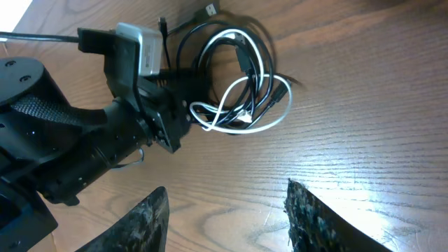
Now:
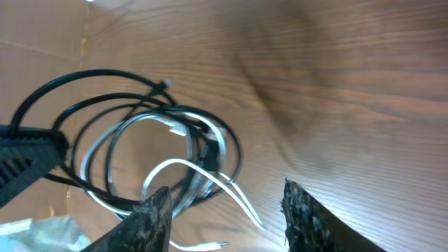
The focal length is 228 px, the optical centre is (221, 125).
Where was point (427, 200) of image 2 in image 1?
[299, 121]
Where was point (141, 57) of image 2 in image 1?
[67, 80]
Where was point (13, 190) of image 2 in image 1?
moved
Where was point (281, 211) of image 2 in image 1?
on the gripper
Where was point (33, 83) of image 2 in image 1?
out of view
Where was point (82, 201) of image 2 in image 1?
[67, 236]
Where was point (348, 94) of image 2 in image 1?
[225, 55]
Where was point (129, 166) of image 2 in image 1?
[92, 185]
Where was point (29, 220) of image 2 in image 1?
out of view
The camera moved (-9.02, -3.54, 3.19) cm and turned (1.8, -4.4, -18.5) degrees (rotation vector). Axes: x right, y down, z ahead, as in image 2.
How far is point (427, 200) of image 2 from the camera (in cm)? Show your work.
Match in image 1: (299, 121)
Lens distortion: small
Corrected for the turn = (299, 121) rotated by (-1.8, 4.4, 18.5) degrees = (315, 157)
Disparity in x = 315 - 427 = -112 px
Pixels from centre = 315 - 221 = 94 px
Depth = (focal length * move right - pixels from centre * move ahead) / disparity = (228 * (-9.02) - 94 * 3.19) / (-112) = (-2056.56 - 299.86) / (-112) = -2356.42 / (-112) = 21.0 cm
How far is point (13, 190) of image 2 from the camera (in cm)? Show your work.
Match in image 1: it moved, so can't triangulate
Estimated depth ≈ 13.2 cm
